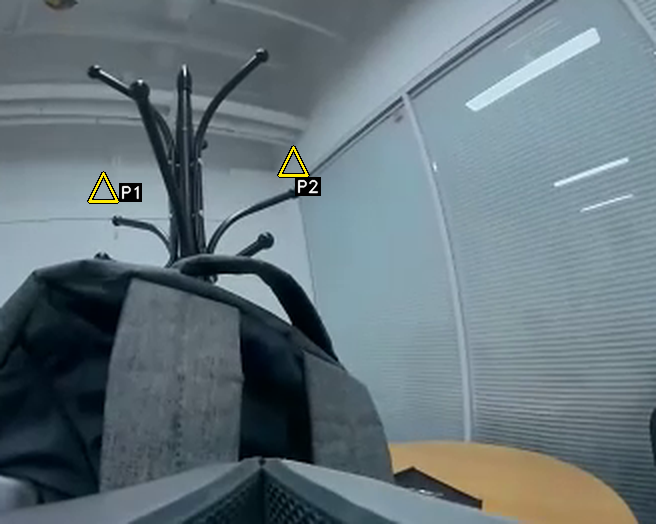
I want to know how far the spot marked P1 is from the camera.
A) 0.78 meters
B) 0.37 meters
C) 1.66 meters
C
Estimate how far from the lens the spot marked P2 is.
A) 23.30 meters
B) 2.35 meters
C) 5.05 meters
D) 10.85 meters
B
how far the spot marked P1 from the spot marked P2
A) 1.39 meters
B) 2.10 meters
A
